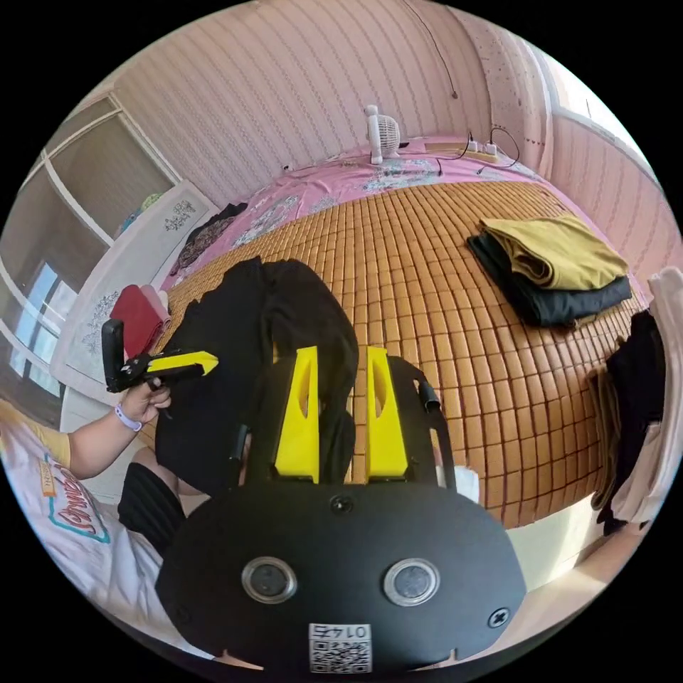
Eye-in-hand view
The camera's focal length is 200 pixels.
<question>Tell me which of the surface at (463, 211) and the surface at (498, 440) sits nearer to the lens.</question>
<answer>Of the two, the surface at (463, 211) and the surface at (498, 440), the one nearest the camera is the surface at (498, 440).</answer>
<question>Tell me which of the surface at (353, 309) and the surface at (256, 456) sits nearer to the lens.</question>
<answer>Of the two, the surface at (353, 309) and the surface at (256, 456), the one nearest the camera is the surface at (256, 456).</answer>
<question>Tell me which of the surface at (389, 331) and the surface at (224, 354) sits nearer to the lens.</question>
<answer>Of the two, the surface at (389, 331) and the surface at (224, 354), the one nearest the camera is the surface at (389, 331).</answer>
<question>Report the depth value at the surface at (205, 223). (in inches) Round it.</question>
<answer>From where the picture was taken, the surface at (205, 223) is about 41 inches away.</answer>
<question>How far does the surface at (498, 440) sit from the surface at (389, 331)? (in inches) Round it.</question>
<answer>Measured point to point, the surface at (389, 331) and the surface at (498, 440) are 8 inches apart.</answer>
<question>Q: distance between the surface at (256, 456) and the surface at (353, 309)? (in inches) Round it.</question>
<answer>The surface at (256, 456) and the surface at (353, 309) are 11 inches apart.</answer>
